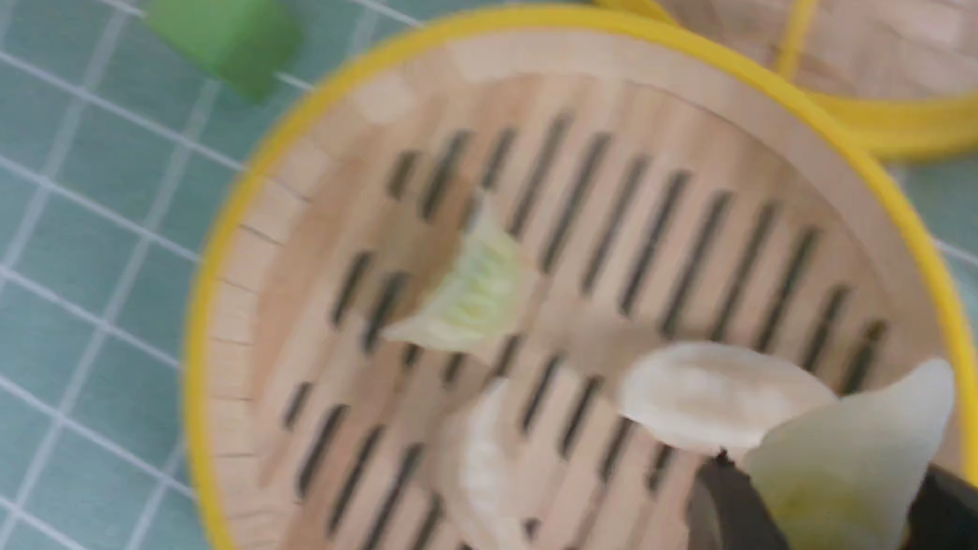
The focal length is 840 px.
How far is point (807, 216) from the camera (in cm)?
26.7
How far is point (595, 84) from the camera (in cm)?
27.8
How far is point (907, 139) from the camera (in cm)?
27.5
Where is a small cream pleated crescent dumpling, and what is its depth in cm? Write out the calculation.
Position in the image: (706, 393)
Endpoints: (716, 453), (737, 346)
Span in the image = √((737 − 716)² + (453 − 346)²) = 109 px
Physical span ≈ 3.2 cm
Depth = focal length × physical span / span in the image = 840 × 3.2 / 109 = 24.7 cm
